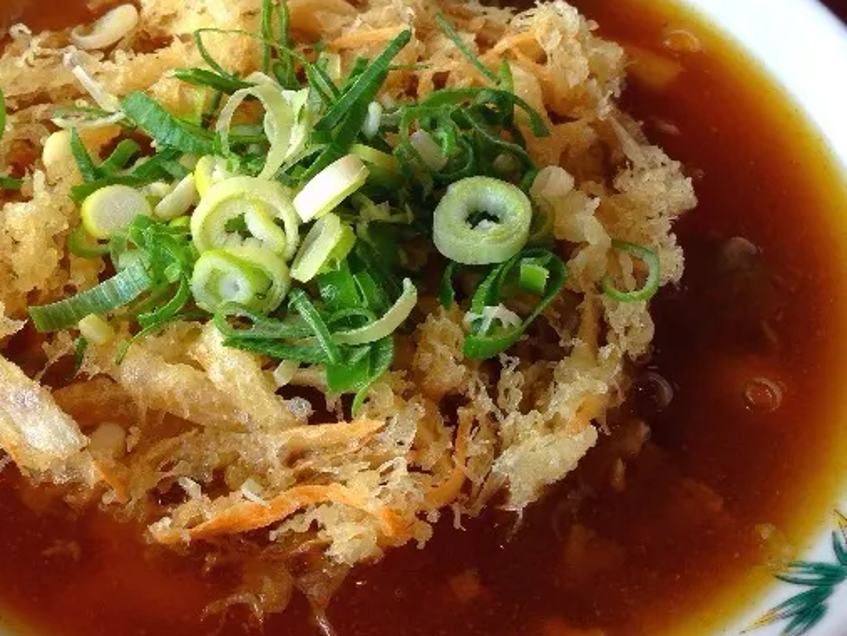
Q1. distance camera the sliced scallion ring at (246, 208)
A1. 34.2 centimeters

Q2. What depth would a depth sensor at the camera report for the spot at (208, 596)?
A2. 32.7 centimeters

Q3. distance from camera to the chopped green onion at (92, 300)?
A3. 34.4 centimeters

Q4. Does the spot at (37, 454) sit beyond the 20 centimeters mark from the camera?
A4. Yep

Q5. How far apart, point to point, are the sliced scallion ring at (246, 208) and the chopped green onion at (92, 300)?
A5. 3.5 centimeters

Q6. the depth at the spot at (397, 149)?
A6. 35.1 centimeters

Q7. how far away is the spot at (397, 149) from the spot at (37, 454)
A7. 9.0 centimeters

